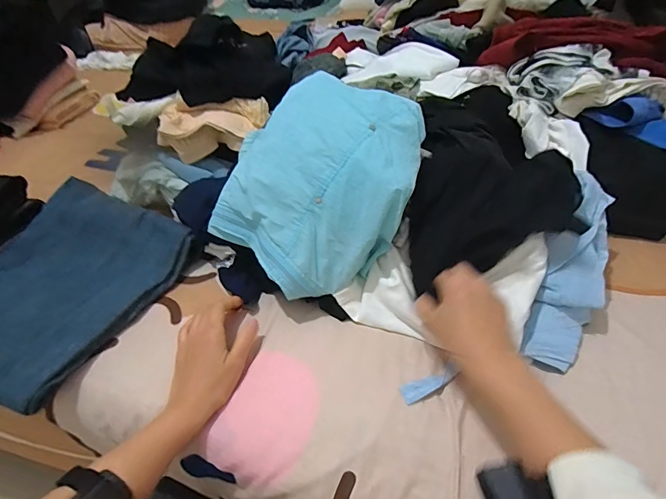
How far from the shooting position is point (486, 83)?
2.287 ft

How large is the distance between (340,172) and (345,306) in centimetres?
16.6

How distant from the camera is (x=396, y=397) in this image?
1.447 ft

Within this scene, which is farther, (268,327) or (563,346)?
(268,327)

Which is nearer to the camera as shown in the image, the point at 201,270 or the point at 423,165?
the point at 423,165

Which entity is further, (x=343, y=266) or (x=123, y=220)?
(x=123, y=220)

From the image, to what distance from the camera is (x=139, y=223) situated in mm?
634

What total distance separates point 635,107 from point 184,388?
0.759 metres

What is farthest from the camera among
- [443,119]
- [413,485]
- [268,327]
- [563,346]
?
[443,119]

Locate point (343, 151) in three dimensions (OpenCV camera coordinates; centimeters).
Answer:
(1.2, -11.7, 48.8)

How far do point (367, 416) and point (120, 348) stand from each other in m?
0.323

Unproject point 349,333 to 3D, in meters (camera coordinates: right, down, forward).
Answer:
(0.020, 0.105, 0.505)

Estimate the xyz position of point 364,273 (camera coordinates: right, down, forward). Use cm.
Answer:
(4.0, 3.0, 52.5)

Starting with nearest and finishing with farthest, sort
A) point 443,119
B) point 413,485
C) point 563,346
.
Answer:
point 413,485 → point 563,346 → point 443,119

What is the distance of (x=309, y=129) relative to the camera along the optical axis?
0.504 m

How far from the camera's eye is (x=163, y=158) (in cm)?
67.5

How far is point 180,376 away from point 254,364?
0.272 ft

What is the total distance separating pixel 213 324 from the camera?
476 millimetres

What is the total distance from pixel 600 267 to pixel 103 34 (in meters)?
1.663

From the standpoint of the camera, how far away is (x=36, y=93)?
97.6 cm

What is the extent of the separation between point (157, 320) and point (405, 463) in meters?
0.359

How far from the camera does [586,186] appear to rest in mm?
505

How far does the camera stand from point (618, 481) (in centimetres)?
27.2
